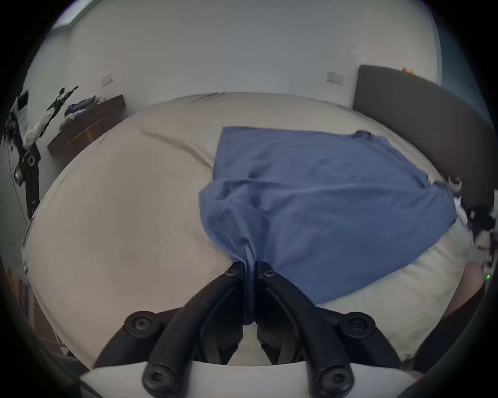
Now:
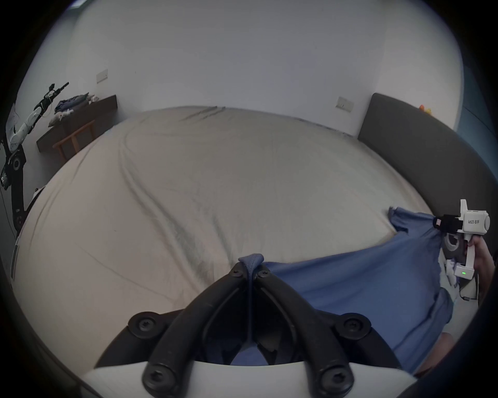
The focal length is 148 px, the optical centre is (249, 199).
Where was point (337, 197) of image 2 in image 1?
[324, 130]
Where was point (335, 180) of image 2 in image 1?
[323, 123]
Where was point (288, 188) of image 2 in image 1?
[281, 124]
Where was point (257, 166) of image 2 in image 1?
[255, 116]
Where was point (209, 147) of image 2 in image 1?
[215, 112]
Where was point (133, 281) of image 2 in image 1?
[155, 175]
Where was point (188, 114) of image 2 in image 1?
[193, 99]
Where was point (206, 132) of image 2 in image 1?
[211, 106]
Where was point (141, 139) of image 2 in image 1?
[155, 118]
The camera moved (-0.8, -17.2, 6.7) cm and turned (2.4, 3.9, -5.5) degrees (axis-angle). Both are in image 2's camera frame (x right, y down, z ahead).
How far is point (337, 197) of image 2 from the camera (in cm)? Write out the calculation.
Same point in image 1: (324, 130)
Lens distortion: too large to triangulate
Depth: about 35.1 cm
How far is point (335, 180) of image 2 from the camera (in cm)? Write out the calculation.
Same point in image 1: (323, 123)
Lens distortion: too large to triangulate
Depth: about 40.9 cm
